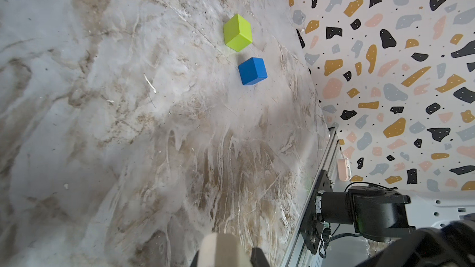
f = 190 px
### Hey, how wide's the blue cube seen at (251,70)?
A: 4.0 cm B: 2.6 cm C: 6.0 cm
A

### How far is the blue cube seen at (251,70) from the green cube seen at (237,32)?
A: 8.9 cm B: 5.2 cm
B

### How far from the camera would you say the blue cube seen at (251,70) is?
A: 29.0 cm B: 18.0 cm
A

